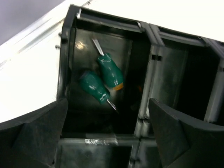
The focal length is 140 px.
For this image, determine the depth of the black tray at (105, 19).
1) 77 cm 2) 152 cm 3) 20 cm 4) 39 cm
3
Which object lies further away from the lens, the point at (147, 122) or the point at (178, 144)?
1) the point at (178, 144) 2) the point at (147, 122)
2
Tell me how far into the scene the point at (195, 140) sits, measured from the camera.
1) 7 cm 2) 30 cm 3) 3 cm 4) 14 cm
1
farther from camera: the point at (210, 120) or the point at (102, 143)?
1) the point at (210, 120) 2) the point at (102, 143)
1
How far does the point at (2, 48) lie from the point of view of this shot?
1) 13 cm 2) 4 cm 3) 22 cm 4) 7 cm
3
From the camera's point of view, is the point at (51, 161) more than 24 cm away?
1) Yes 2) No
2
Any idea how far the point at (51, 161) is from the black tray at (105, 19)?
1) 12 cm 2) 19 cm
2
